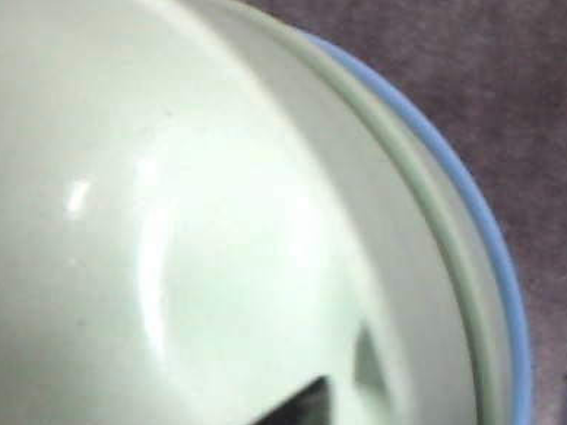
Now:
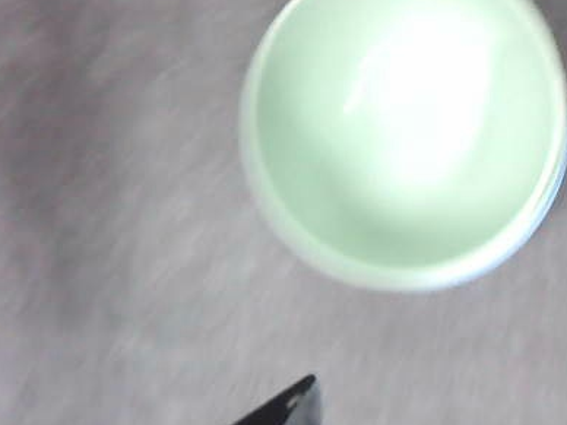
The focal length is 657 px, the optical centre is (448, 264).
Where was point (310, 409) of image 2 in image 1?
on the gripper
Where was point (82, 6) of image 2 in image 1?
out of view
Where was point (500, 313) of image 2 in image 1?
out of view
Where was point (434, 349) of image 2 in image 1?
out of view
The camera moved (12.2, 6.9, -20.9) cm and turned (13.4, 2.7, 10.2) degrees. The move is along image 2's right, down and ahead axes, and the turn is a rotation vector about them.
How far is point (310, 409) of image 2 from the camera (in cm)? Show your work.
Match in image 1: it moves with the camera, so can't triangulate
Depth by eye ≈ 12.0 cm
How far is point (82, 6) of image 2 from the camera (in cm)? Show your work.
Match in image 1: out of view, so can't triangulate
Depth by eye ≈ 40.6 cm
